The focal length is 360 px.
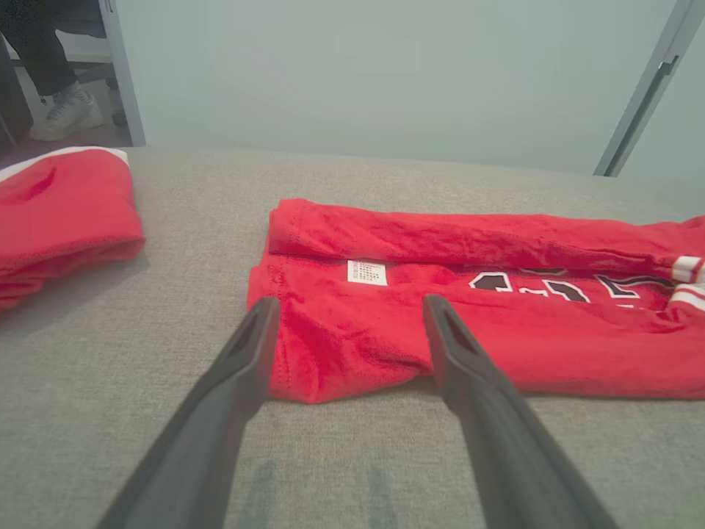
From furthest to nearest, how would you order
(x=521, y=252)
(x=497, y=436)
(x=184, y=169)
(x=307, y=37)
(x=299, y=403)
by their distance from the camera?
(x=307, y=37)
(x=184, y=169)
(x=521, y=252)
(x=299, y=403)
(x=497, y=436)

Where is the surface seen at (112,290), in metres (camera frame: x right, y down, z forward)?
(-0.143, 0.016, 0.216)

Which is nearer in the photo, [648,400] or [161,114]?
[648,400]

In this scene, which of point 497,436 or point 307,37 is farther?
point 307,37

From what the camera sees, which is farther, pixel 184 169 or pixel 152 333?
pixel 184 169

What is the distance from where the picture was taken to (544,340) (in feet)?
0.653

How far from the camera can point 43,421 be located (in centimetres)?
15.7

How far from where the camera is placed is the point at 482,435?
0.068m

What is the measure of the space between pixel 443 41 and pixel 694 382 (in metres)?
0.625

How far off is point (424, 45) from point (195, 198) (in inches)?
20.49

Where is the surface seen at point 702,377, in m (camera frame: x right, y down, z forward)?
(0.192, 0.062, 0.190)

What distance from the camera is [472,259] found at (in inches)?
9.68

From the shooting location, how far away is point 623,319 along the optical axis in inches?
8.72

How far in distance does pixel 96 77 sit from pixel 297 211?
1.594 metres

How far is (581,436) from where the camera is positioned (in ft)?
0.571

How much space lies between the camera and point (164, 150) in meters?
0.399

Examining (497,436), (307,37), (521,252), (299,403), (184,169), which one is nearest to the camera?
(497,436)

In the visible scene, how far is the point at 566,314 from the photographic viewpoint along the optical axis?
0.715 feet

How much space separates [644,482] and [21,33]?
5.311 feet

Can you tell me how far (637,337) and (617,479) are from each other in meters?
0.086

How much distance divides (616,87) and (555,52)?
0.158m

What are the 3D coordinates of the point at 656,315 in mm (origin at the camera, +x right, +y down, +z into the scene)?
(193, 33, 224)

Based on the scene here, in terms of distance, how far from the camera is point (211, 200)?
306 mm
